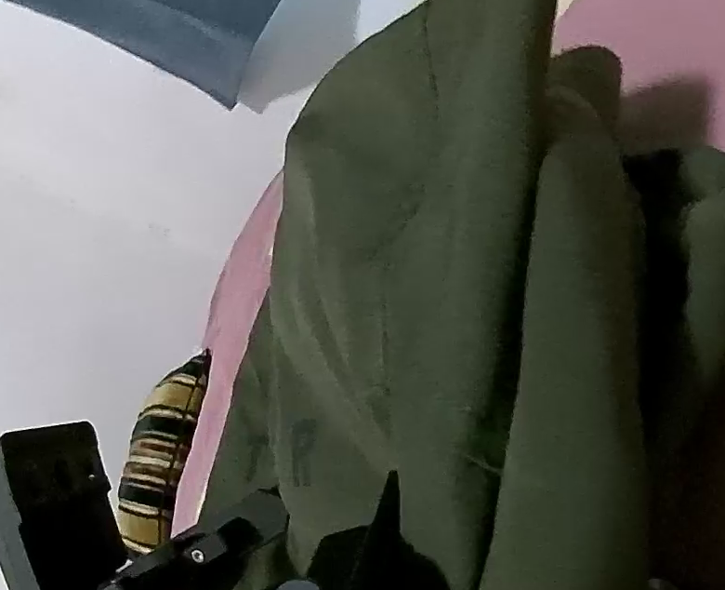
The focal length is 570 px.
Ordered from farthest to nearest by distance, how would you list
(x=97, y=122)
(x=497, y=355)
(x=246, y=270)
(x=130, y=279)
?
(x=130, y=279)
(x=97, y=122)
(x=246, y=270)
(x=497, y=355)

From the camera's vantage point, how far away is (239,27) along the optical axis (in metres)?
0.693

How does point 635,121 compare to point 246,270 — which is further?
point 246,270

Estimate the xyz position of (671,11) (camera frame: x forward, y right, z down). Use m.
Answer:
(0.171, 0.107, -0.109)

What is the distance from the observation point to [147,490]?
0.865 metres

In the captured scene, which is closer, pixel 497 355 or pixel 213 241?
pixel 497 355

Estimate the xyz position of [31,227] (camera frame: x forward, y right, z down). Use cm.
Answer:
(122.4, -81.5, -17.8)

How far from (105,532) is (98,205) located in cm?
126.2

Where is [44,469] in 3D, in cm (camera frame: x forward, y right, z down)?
(23.8, -15.8, 7.7)

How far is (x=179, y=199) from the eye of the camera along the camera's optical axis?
4.156ft

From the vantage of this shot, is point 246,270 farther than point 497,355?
Yes

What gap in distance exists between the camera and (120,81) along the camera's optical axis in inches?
37.61

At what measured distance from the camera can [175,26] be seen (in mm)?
711

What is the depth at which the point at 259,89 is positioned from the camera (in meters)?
0.922

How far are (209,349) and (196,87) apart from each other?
1.451 feet

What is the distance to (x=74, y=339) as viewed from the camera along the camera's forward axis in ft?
3.973

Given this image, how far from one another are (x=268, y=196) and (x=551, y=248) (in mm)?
810

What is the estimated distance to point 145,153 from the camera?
1131mm

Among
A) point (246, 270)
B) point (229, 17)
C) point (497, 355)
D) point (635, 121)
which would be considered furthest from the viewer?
point (246, 270)

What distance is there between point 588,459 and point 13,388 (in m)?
1.338

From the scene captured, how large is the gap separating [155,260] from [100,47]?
58.7cm

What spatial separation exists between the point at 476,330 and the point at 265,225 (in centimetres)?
71.9

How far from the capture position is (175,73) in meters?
0.869
